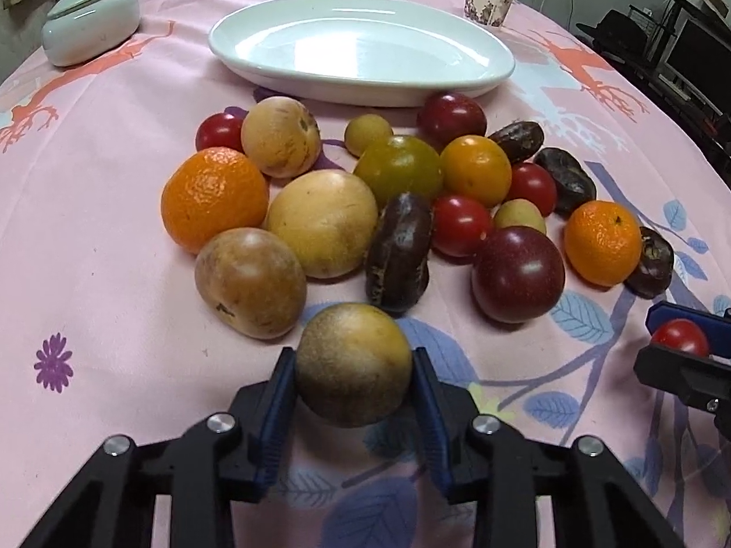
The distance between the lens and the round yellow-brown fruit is 99 millimeters.
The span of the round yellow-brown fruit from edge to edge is 36 millimeters.
